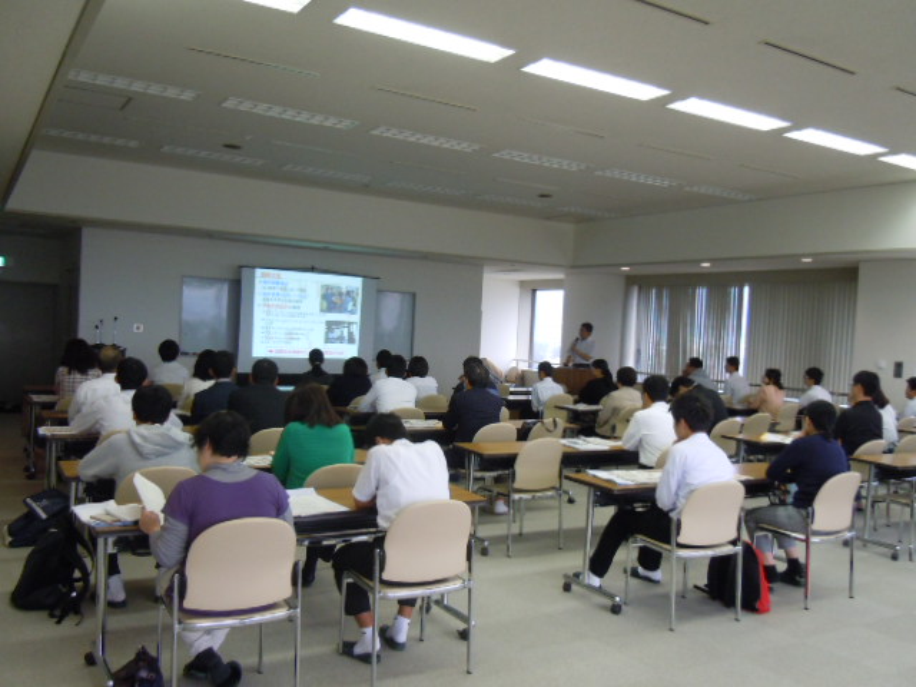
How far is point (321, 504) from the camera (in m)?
3.657
